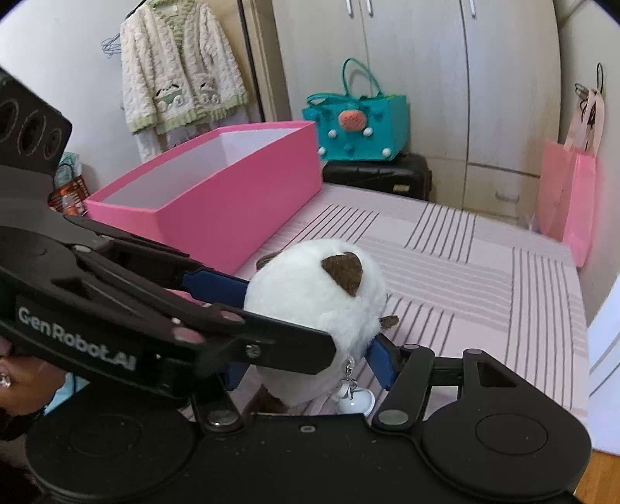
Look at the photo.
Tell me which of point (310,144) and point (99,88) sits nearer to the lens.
point (310,144)
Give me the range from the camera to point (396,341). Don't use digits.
twenty-two centimetres
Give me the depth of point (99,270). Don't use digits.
seven centimetres
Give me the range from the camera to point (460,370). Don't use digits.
eight centimetres
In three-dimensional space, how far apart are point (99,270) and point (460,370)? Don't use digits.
twelve centimetres
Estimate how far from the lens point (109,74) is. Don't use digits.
one hundred three centimetres
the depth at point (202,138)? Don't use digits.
forty-five centimetres
